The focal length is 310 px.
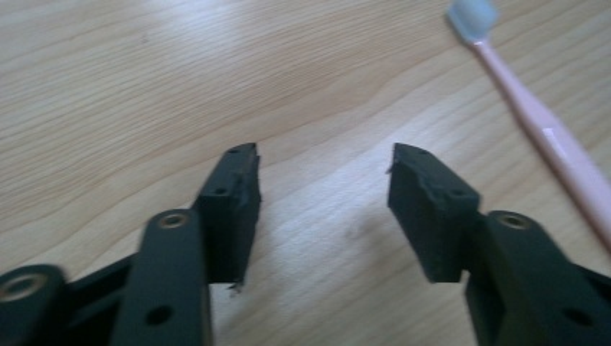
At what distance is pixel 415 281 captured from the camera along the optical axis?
0.11 meters

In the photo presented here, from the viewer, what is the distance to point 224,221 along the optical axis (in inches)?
2.98

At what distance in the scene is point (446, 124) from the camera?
14.2 centimetres

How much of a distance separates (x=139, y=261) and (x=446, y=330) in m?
0.10

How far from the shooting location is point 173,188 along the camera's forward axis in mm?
124

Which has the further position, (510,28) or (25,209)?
(510,28)

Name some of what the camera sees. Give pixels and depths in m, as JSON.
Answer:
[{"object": "pink toothbrush", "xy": [538, 120], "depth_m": 0.144}]

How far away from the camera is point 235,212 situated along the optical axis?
76 mm

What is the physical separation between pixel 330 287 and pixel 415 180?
5.0 centimetres

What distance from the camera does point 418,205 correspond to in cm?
8.5

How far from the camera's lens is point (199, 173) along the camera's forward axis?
0.13 metres

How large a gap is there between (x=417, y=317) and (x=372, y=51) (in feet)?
0.41

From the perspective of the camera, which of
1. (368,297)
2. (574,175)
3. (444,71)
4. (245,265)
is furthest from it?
(444,71)

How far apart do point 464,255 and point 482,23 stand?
0.13 meters

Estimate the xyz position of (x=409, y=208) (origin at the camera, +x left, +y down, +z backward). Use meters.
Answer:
(-0.030, 0.010, -0.091)

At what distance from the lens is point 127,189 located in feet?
0.41

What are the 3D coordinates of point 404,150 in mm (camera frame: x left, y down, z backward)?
(-31, -7, -99)

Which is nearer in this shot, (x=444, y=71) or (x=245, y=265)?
(x=245, y=265)
